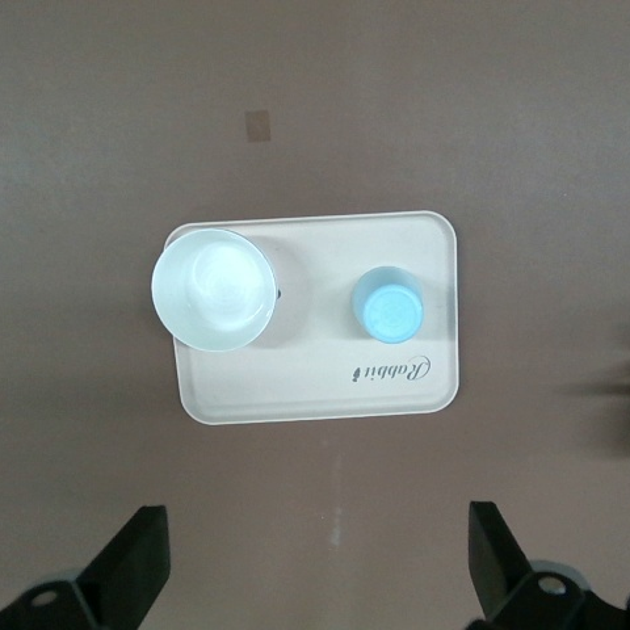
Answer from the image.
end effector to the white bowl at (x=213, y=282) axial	371 millimetres
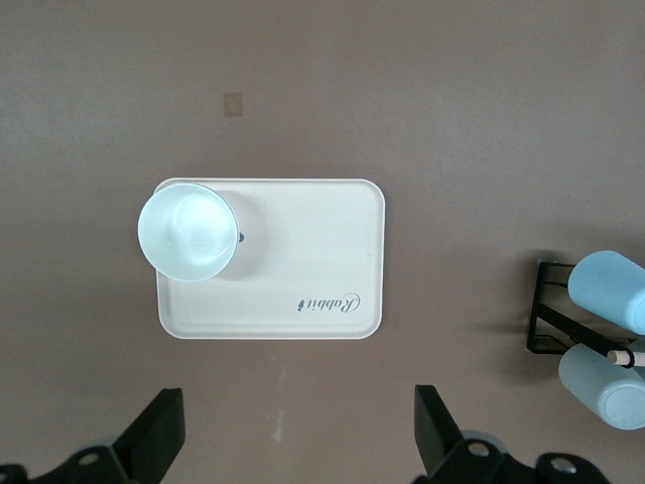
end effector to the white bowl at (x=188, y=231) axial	351 millimetres
